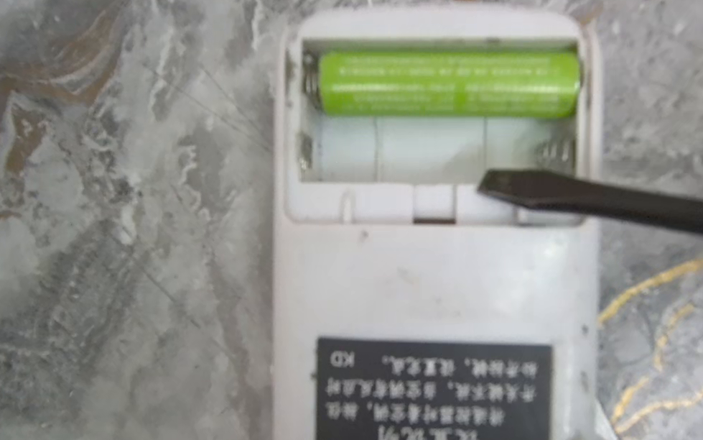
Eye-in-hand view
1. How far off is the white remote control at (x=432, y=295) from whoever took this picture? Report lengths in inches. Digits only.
2.9
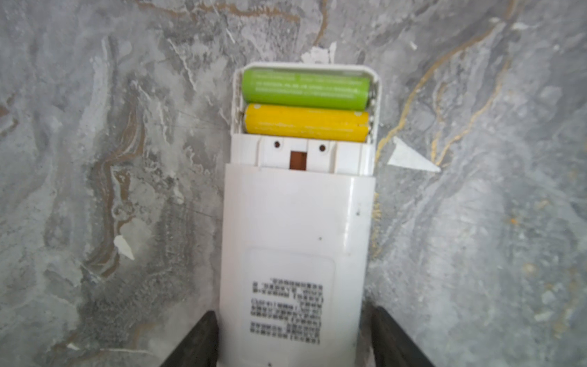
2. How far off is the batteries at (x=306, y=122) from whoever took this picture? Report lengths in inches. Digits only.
3.1
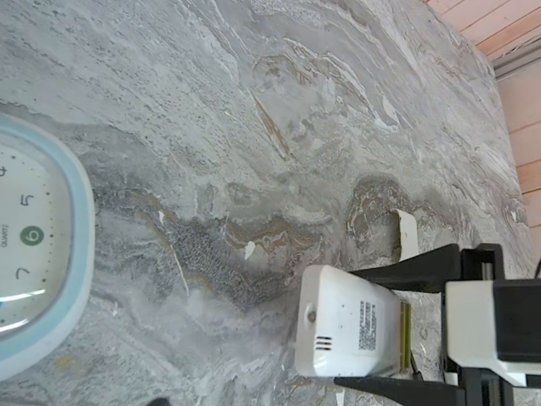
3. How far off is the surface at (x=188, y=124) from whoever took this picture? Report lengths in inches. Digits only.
11.5
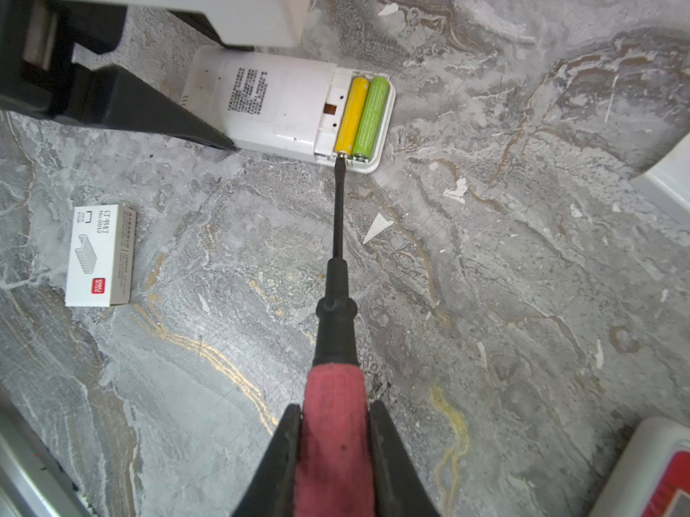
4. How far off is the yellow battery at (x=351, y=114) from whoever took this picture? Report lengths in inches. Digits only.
6.2
